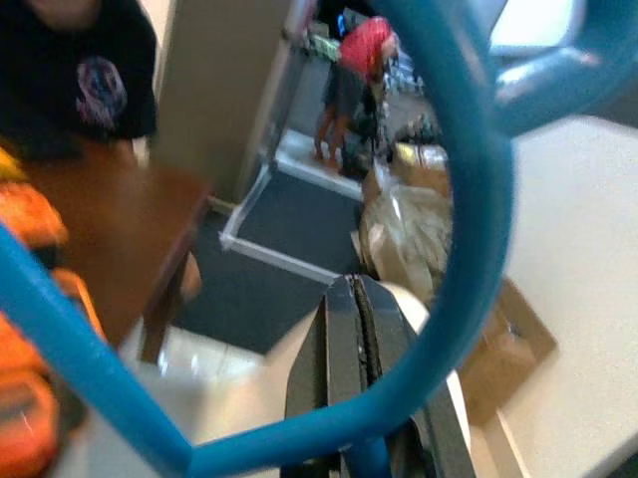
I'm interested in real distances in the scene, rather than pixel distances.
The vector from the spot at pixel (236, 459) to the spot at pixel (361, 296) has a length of 4.0 cm.
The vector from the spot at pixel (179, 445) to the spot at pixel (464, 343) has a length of 5.2 cm.
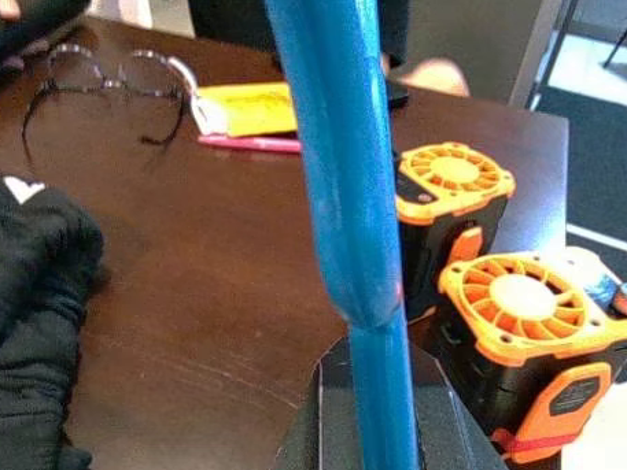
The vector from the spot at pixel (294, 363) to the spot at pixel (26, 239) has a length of 15.3 cm.
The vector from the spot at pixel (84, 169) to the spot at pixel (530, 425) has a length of 36.1 cm.
